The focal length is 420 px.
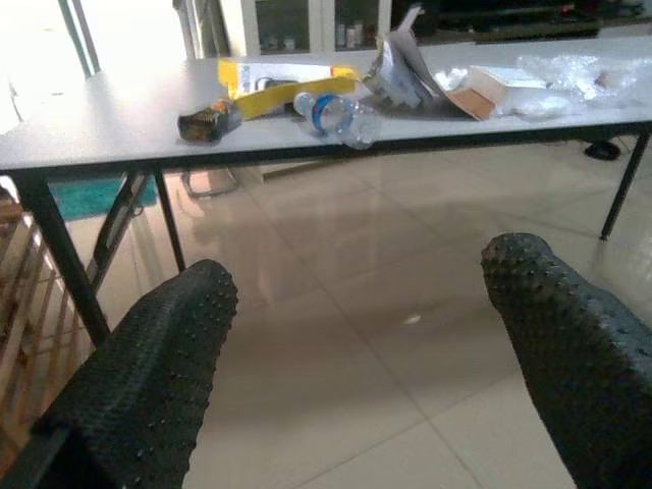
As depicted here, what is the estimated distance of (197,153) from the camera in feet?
1.69

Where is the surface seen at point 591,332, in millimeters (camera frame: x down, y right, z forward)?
(14, 42, 66)

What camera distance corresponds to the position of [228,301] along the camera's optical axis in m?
0.10

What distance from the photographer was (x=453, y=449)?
36.45 inches

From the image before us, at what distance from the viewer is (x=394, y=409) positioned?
3.310 ft

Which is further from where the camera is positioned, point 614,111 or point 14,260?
point 14,260

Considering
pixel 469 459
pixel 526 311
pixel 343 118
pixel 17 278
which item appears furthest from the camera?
pixel 469 459

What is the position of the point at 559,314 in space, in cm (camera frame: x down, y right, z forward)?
(1.3, 4.1, 7.3)

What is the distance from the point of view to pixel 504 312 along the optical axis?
0.294 ft

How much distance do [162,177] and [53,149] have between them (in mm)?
600

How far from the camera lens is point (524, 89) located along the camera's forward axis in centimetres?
60.9

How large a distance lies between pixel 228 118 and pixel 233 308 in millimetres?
513

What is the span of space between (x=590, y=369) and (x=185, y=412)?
6.7cm

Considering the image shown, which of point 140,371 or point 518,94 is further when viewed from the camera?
point 518,94

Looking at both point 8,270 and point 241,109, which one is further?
point 8,270

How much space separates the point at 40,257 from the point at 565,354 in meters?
0.92

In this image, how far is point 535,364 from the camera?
0.266 ft

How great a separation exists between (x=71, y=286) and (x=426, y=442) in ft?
2.59

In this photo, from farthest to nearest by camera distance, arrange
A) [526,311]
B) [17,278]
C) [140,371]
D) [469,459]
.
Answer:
1. [469,459]
2. [17,278]
3. [526,311]
4. [140,371]

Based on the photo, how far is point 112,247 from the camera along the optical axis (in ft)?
2.53

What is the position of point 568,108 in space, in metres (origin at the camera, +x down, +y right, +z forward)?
(-0.202, 0.356, 0.617)

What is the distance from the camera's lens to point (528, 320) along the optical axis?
82 mm
